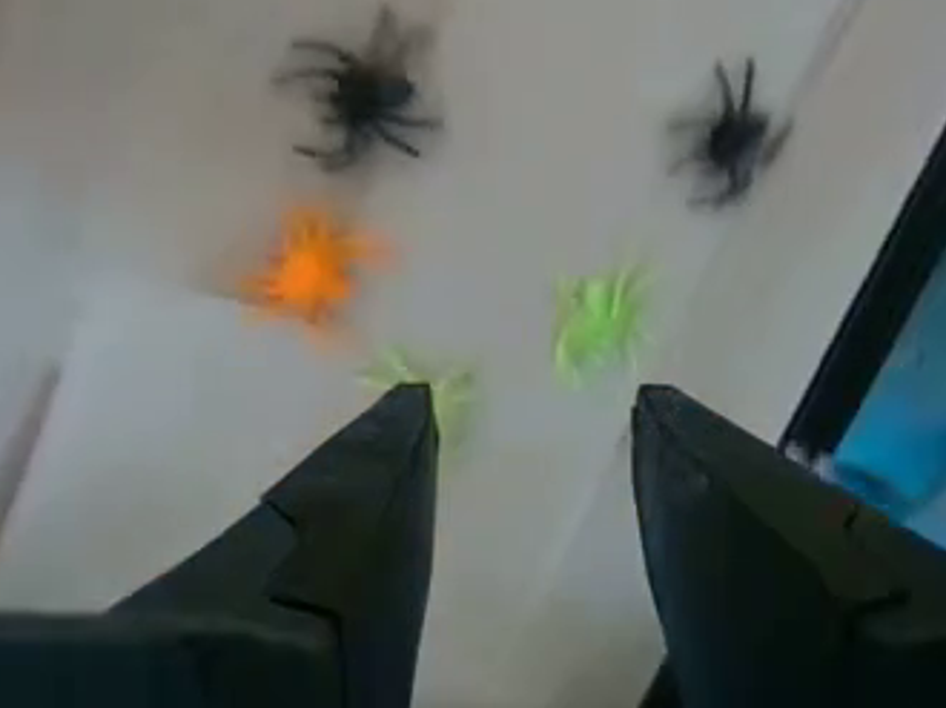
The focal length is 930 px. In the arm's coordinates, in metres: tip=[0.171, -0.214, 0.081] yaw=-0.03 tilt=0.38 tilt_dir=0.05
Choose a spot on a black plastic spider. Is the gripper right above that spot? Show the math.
Black plastic spider: at (359, 93)
Going straight down, the gripper lands at: (333, 226)
Offset right in the picture ≈ 0.006 m
Offset up in the picture ≈ 0.027 m
Picture right, in the arm's axes = (cos(yaw), sin(yaw)) = (cos(-0.03), sin(-0.03)) = (1.000, -0.030)
Picture up, in the arm's axes = (-sin(yaw), cos(yaw)) = (0.030, 1.000)
Move = offset right × picture right + offset up × picture up = 0.006 × (1.000, -0.030) + 0.027 × (0.030, 1.000) = (0.007, 0.027) m
Goal = tip + move = (0.171, -0.214) + (0.007, 0.027) = (0.178, -0.187) m
Length of the move = √(0.007² + 0.027²) = 0.028 m
Lined up (within 0.02 m)? 0.028 ≥ 0.02, so no
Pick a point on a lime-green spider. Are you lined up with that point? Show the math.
Lime-green spider: at (603, 305)
Going straight down, the gripper lands at: (333, 226)
Offset right in the picture ≈ 0.067 m
Offset up in the picture ≈ -0.028 m
Picture right, in the arm's axes = (cos(yaw), sin(yaw)) = (cos(-0.03), sin(-0.03)) = (1.000, -0.030)
Picture up, in the arm's axes = (-sin(yaw), cos(yaw)) = (0.030, 1.000)
Move = offset right × picture right + offset up × picture up = 0.067 × (1.000, -0.030) + (-0.028) × (0.030, 1.000) = (0.066, -0.030) m
Goal = tip + move = (0.171, -0.214) + (0.066, -0.030) = (0.237, -0.244) m
Length of the move = √(0.066² + (-0.030)²) = 0.072 m
Lined up (within 0.02 m)? 0.072 ≥ 0.02, so no
